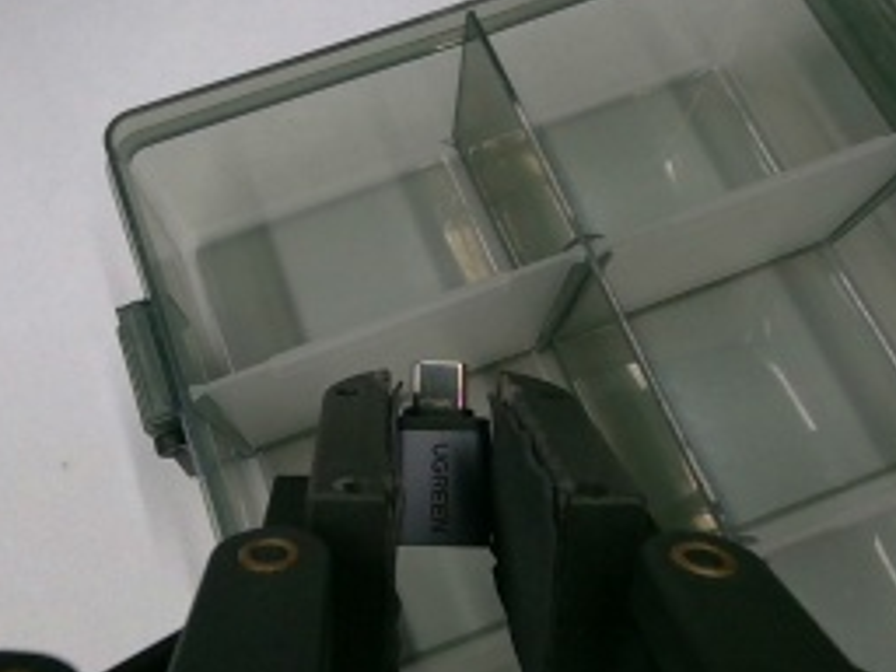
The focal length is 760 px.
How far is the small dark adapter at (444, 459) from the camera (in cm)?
10.4
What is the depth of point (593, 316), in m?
0.12
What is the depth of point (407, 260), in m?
0.16
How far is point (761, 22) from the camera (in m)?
0.15
